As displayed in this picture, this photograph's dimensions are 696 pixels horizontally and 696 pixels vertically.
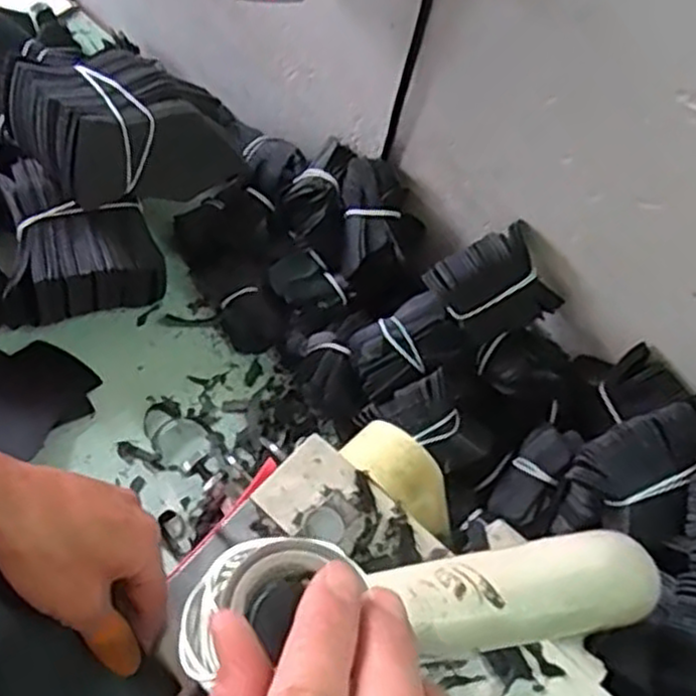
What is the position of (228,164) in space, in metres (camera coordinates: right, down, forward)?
(-0.099, -0.147, 0.601)

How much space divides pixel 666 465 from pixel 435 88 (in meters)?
0.275

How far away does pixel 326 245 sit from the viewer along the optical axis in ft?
1.957

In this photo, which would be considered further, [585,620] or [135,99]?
[135,99]

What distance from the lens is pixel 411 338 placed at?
0.556 m

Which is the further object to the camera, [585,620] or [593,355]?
[593,355]

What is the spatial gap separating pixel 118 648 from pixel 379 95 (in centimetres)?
40.5

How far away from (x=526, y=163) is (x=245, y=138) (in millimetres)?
268

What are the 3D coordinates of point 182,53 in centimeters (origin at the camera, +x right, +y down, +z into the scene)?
(-15.6, -27.4, 69.1)

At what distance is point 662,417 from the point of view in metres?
0.501

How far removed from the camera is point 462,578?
334 mm

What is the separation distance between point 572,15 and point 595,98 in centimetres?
4.9

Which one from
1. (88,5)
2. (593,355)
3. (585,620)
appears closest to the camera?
(585,620)

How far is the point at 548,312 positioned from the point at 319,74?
0.246 m

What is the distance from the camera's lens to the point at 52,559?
326mm

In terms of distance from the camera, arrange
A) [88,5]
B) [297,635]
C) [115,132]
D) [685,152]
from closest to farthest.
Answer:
[297,635], [685,152], [115,132], [88,5]

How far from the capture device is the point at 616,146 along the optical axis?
0.454 m

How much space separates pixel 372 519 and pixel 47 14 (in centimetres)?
58.2

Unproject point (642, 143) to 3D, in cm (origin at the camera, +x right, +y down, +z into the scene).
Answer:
(15.2, -10.9, 44.0)

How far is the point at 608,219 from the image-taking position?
19.23 inches

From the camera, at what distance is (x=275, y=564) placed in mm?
245

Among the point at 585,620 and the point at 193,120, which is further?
the point at 193,120

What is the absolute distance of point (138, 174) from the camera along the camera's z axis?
560mm
